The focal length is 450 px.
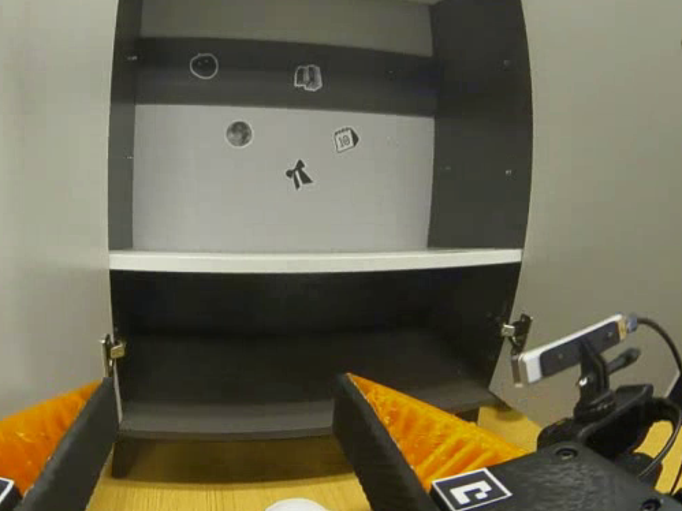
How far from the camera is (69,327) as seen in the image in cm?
28.7

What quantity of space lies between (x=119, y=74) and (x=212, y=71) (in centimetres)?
19.2

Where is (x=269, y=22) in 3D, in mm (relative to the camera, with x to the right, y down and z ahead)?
(-98, -425, 606)

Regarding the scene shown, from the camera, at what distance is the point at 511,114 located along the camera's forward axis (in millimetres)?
548

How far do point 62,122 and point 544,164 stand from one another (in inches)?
20.57

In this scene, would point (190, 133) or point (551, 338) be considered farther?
point (190, 133)

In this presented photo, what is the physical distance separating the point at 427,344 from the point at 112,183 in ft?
1.866

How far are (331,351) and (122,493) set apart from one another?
0.395 meters

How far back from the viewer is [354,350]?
2.285 ft

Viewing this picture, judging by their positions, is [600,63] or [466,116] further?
[466,116]

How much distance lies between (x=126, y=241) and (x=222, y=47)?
382 millimetres

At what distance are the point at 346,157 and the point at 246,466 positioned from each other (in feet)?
1.852

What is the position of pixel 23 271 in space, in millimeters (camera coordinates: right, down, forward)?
(-182, 17, 207)

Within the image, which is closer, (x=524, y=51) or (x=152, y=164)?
(x=524, y=51)

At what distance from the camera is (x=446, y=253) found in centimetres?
51.0

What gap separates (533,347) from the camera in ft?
1.676

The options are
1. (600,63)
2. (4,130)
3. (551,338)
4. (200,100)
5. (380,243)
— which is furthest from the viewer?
(380,243)

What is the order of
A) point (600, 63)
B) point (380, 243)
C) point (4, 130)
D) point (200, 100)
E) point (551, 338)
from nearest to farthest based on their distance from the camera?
point (4, 130)
point (600, 63)
point (551, 338)
point (200, 100)
point (380, 243)

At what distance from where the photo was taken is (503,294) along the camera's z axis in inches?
22.82

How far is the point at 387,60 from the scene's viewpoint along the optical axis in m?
0.678

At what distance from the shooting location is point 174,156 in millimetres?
633

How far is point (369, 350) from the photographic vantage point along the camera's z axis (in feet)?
2.309

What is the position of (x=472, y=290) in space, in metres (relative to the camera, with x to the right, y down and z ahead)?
(0.204, 0.065, 0.655)
